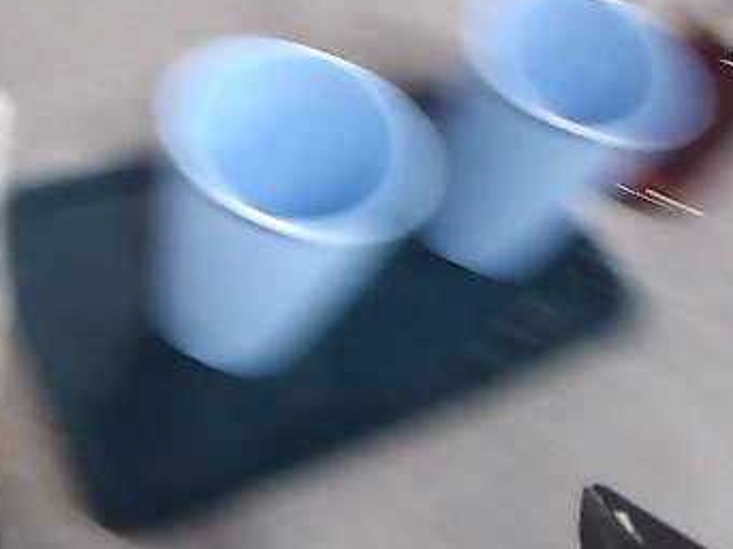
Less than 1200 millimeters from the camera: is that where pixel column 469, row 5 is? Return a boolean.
True
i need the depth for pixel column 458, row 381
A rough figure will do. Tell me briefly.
409 millimeters or so.
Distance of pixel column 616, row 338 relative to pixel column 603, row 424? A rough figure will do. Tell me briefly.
47 millimeters or so.
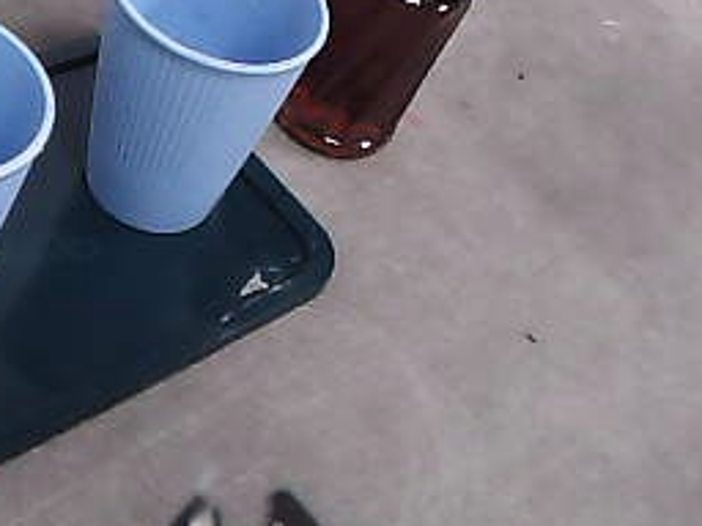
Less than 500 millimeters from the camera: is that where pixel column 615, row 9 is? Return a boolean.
False
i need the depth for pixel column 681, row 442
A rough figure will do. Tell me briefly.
555 millimeters or so.
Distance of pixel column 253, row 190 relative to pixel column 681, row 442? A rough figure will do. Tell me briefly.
215 millimeters or so.
